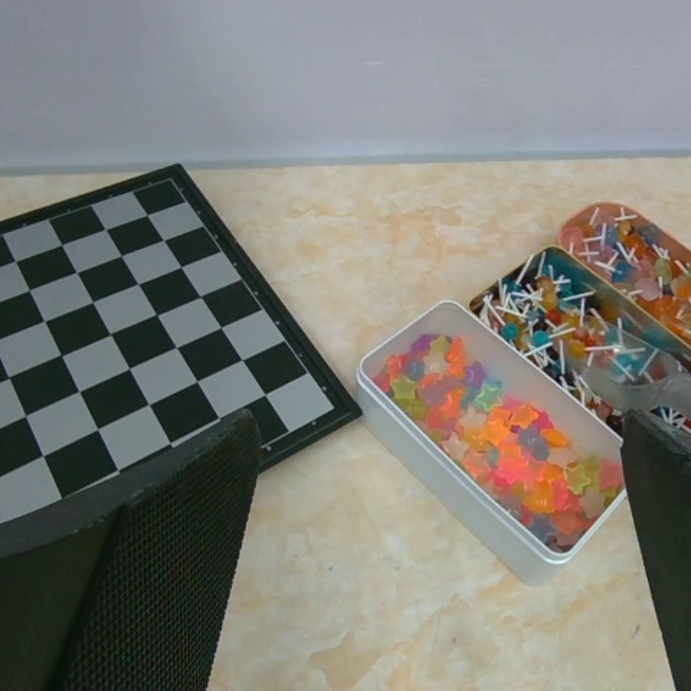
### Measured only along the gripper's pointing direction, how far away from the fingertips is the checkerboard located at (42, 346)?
About 21.0 centimetres

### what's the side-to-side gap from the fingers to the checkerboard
Left by 29.2 centimetres

